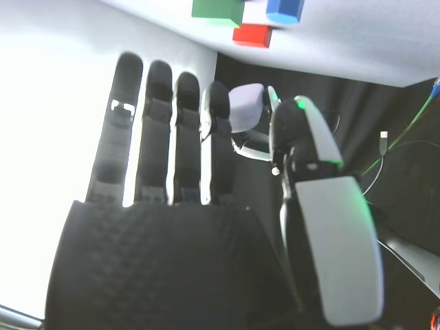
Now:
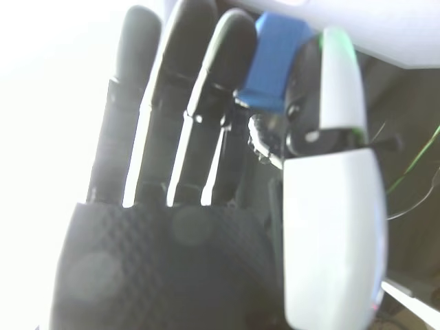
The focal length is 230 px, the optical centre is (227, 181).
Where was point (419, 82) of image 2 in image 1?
[411, 103]
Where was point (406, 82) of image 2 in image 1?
[400, 104]
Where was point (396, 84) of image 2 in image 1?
[392, 107]
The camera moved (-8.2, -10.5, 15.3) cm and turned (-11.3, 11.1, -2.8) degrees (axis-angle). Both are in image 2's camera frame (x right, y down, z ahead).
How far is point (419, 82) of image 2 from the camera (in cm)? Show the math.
In image 1: (411, 103)
Lens distortion: too large to triangulate
Estimated depth ~ 69.0 cm
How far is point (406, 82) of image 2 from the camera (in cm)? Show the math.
In image 1: (400, 104)
Lens distortion: too large to triangulate
Estimated depth ~ 71.0 cm
